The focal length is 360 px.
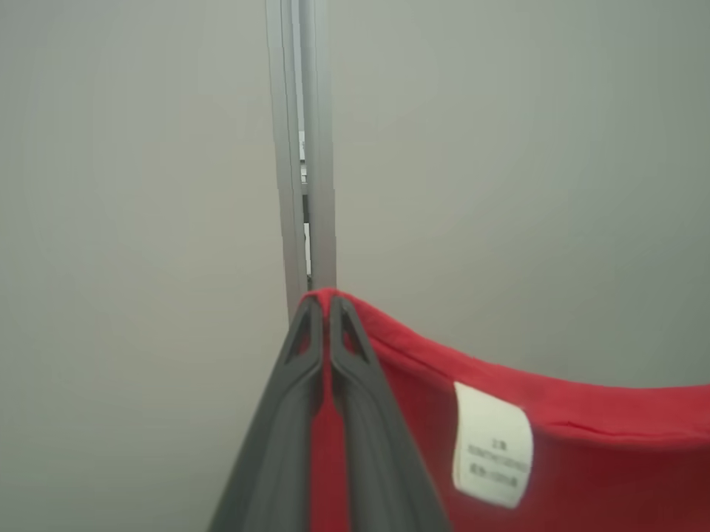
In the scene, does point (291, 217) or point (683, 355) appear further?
point (683, 355)

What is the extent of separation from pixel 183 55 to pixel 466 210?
42.2 cm

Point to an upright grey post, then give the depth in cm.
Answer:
[321,148], 46.5 cm

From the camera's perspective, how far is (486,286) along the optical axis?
0.609 metres

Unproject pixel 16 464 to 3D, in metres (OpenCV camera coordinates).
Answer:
(-0.418, 0.245, 0.390)

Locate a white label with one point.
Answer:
(492, 444)

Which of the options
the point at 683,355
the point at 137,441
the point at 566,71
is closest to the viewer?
the point at 137,441

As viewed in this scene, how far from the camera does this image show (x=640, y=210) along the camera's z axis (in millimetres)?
698

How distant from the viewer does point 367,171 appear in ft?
1.622

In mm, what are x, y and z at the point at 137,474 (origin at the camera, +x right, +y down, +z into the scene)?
(-294, 284, 451)

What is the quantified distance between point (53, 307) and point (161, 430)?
0.206 meters

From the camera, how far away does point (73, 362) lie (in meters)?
0.396

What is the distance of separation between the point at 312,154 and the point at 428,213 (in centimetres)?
19.1

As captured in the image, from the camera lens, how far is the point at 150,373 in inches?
17.05

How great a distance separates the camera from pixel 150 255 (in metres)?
0.407

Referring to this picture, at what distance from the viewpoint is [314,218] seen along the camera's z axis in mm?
484

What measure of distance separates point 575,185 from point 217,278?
0.593 m

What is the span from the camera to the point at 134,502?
456 millimetres

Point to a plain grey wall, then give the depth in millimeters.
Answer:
(43, 221), 358 millimeters

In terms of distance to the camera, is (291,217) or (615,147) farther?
(615,147)
